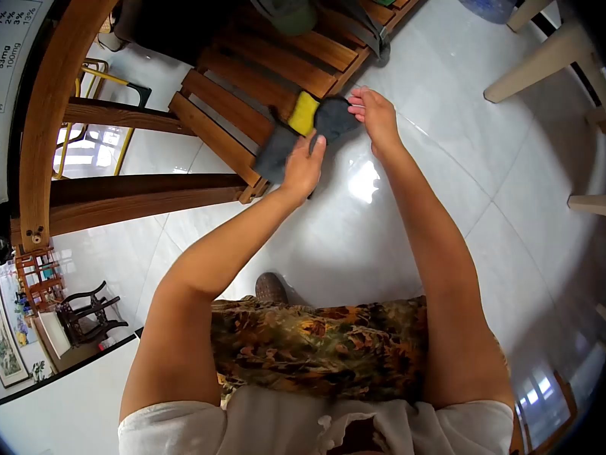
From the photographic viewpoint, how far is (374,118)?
316mm

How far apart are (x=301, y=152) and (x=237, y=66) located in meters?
0.332

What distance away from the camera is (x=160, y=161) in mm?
760

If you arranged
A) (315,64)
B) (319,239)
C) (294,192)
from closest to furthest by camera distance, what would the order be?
(294,192)
(315,64)
(319,239)

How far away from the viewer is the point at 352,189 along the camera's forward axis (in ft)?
1.865

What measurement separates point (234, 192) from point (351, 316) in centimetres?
34.4

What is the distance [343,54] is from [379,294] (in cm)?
60.8

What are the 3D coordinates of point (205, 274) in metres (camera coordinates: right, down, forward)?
(-0.127, 0.064, 0.281)

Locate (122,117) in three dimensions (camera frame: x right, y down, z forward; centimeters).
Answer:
(-43.2, -26.5, 38.8)

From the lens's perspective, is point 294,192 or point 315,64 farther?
point 315,64

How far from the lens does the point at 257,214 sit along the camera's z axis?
0.338m

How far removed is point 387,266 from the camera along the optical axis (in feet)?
1.911

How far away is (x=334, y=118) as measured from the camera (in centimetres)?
42.6

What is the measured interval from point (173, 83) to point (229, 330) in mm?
948

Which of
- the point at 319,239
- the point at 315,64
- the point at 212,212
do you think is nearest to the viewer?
the point at 315,64

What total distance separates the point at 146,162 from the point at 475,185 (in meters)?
1.153

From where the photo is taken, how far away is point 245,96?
0.477m

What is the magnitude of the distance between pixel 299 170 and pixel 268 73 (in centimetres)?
28.1

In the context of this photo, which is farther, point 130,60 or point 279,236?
point 130,60

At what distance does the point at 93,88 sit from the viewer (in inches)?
33.99

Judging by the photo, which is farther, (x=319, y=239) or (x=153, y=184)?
(x=153, y=184)

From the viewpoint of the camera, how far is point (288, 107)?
44.5 cm

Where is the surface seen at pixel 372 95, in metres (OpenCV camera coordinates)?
(0.122, -0.220, 0.336)
